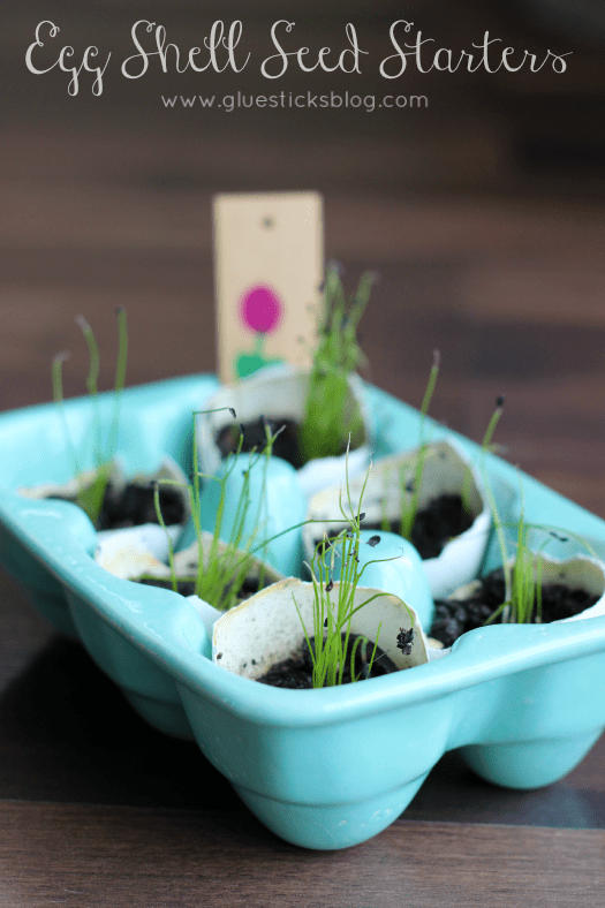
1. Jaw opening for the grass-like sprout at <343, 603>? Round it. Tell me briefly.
Side to side, the width of the grass-like sprout at <343, 603> is about 1 inch.
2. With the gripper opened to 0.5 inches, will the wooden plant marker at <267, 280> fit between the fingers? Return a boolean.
False
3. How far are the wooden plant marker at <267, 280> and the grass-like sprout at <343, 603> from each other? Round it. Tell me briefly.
The wooden plant marker at <267, 280> and the grass-like sprout at <343, 603> are 6 inches apart.
